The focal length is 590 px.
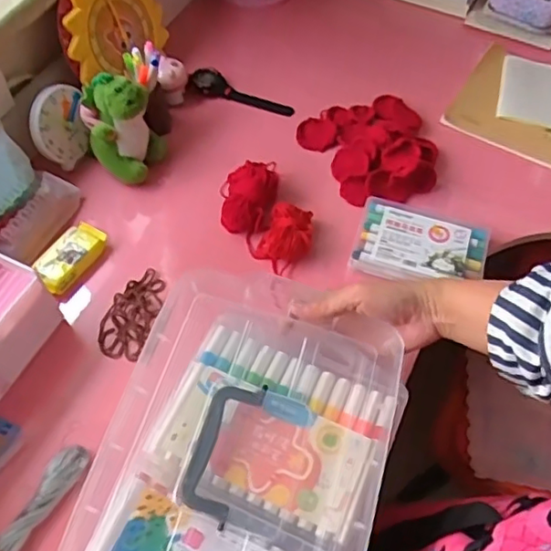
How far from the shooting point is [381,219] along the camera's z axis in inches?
27.03

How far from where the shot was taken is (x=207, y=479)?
0.48m

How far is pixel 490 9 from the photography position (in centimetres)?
89.3

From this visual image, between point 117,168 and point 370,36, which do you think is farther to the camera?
point 370,36

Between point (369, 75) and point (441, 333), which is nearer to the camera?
point (441, 333)

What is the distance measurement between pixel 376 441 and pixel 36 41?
0.59 metres

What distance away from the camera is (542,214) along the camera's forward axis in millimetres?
1056

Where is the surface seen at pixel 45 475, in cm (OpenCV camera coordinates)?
(-21.3, 18.5, 55.4)

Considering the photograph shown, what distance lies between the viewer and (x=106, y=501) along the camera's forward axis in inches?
17.70

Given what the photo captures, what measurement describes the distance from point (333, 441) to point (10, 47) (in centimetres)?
56.3

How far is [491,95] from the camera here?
3.073 feet

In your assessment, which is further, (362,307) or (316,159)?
(316,159)

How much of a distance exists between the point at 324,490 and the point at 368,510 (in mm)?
38

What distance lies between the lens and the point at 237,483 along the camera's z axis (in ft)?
1.56

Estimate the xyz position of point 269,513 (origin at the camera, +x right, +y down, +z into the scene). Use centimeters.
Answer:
(-0.5, 18.5, 46.6)

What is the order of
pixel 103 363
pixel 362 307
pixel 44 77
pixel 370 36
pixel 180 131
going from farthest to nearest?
pixel 370 36
pixel 180 131
pixel 44 77
pixel 103 363
pixel 362 307

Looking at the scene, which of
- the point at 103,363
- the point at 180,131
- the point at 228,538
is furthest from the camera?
the point at 180,131

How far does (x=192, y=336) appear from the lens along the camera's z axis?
0.52 metres

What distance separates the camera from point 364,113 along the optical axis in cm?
80.1

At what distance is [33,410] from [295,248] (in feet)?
1.04

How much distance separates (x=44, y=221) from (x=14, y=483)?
285mm

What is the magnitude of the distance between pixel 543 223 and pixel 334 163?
535 mm

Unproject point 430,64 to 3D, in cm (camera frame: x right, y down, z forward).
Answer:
(25.0, -34.1, 95.5)
